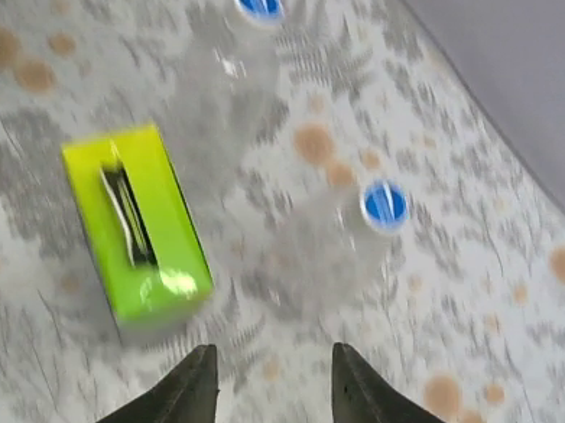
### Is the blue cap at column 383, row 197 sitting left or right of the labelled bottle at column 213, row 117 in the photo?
right

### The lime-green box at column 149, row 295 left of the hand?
yes

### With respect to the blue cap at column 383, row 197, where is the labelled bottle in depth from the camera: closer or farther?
farther

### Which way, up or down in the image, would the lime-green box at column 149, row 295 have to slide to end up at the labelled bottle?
up

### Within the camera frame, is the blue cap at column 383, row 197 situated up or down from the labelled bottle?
down

